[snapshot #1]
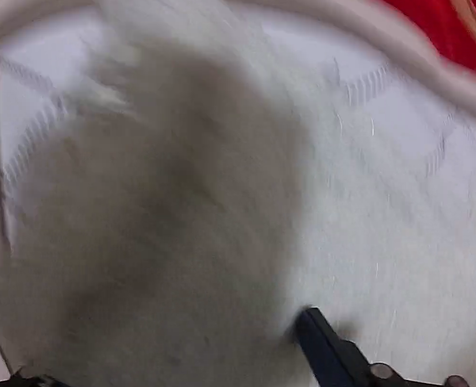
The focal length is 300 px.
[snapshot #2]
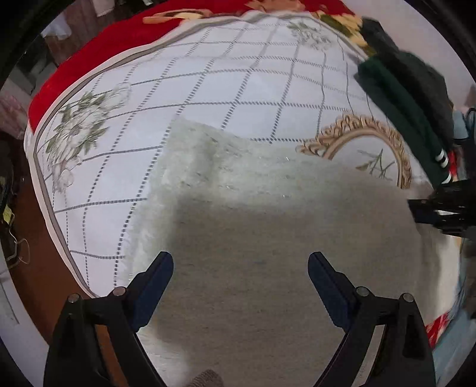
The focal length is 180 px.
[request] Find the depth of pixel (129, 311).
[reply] ~54mm
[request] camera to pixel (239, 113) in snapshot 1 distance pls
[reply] ~98mm
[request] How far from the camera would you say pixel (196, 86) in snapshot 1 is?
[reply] ~95mm
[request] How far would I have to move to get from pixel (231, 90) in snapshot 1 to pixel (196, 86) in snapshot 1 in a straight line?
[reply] ~12mm
